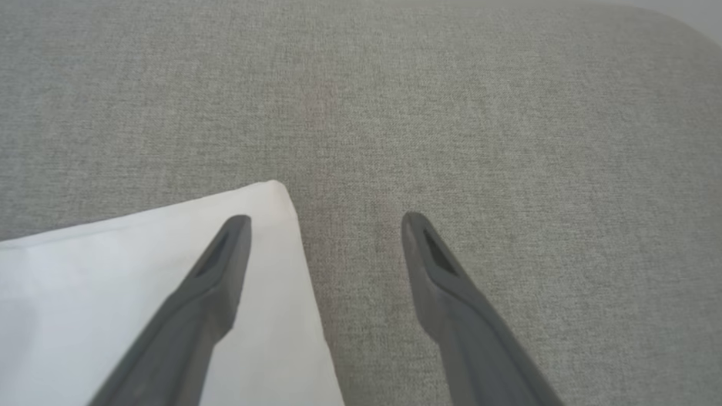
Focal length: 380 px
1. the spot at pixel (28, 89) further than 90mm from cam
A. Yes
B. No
A. Yes
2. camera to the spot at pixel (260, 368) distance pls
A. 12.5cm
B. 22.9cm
A. 12.5cm
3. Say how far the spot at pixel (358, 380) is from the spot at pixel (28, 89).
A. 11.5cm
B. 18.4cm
B. 18.4cm
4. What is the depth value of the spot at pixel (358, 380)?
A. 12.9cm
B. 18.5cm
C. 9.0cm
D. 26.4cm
A. 12.9cm
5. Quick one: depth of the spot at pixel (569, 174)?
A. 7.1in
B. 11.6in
A. 7.1in
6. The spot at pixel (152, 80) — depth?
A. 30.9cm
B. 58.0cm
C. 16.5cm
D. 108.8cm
C. 16.5cm
